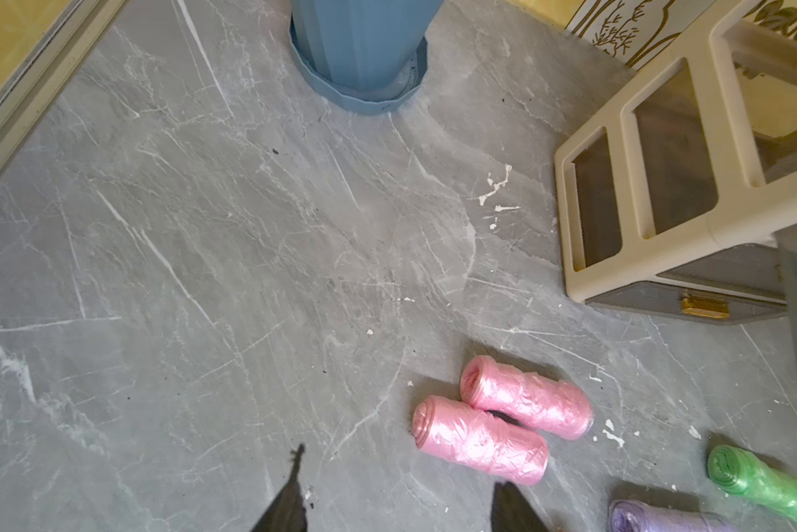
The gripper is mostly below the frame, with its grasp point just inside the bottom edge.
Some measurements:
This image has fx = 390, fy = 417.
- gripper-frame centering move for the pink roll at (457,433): 4.5cm right, 12.3cm down
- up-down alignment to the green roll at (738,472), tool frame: 20.3cm down
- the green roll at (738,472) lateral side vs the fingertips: Right
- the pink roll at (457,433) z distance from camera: 27.4cm
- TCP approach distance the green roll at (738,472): 17.2cm
